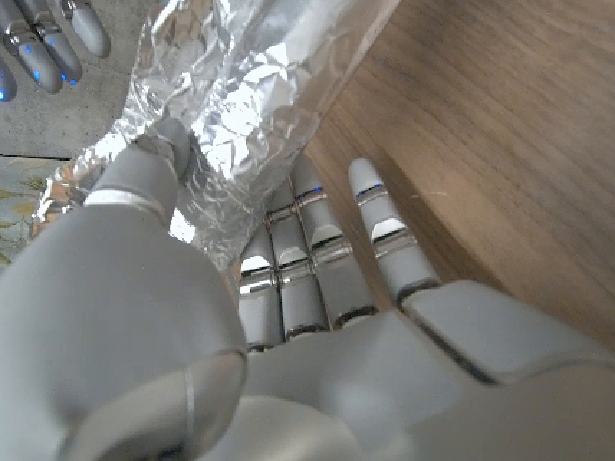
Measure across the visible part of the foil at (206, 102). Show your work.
Actual span ≈ 6.7 cm
Opposite edges: (137, 59), (294, 158)
Span in pixels = √((294 − 137)² + (158 − 59)²) = 186 px
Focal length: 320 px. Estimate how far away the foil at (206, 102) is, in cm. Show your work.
Depth = focal length × actual span ÷ span in pixels = 320 × 6.7 ÷ 186 = 11.5 cm
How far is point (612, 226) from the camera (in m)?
0.131
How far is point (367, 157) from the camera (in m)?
0.235
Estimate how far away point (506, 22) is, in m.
0.162
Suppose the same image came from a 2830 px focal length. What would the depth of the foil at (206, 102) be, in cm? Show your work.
Depth = focal length × actual span ÷ span in pixels = 2830 × 6.7 ÷ 186 = 101.9 cm
